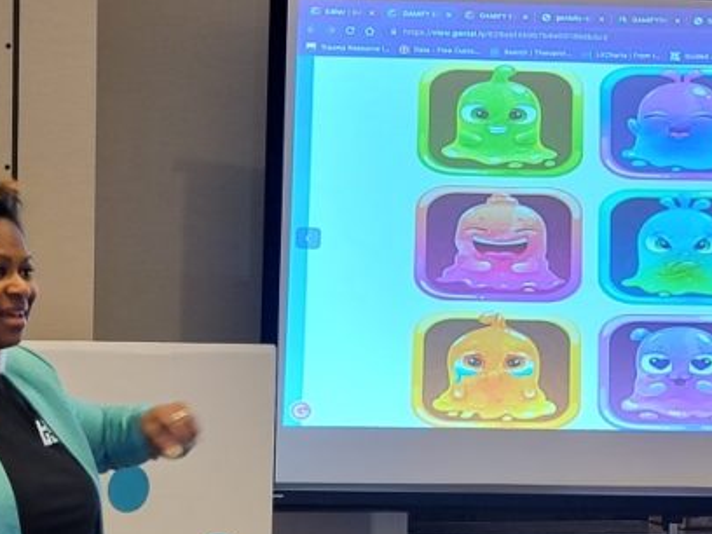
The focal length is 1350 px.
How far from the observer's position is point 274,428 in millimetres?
3028

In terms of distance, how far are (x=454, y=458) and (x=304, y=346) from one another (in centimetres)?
47

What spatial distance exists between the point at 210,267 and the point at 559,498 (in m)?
1.12

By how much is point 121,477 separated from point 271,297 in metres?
0.68

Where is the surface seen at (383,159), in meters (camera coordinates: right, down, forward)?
(0.07, -0.27, 3.42)

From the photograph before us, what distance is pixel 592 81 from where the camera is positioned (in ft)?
11.4

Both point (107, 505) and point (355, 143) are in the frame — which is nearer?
point (107, 505)

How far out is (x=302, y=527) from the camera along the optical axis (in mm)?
3637

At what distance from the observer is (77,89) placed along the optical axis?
3.15 m

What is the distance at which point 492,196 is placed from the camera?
3434 millimetres

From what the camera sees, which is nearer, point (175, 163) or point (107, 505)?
point (107, 505)

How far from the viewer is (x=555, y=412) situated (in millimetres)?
3359

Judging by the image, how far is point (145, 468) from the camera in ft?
9.41

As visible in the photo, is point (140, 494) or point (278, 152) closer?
point (140, 494)

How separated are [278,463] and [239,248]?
2.08 ft

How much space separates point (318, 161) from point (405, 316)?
446 millimetres

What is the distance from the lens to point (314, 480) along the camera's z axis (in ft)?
11.0

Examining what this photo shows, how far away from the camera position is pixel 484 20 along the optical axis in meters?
3.48

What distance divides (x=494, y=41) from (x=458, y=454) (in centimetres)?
106

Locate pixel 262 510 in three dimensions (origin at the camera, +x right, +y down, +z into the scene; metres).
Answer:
(-0.20, 0.53, 2.94)

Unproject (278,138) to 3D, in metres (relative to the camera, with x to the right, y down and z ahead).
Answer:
(-0.19, -0.32, 3.39)
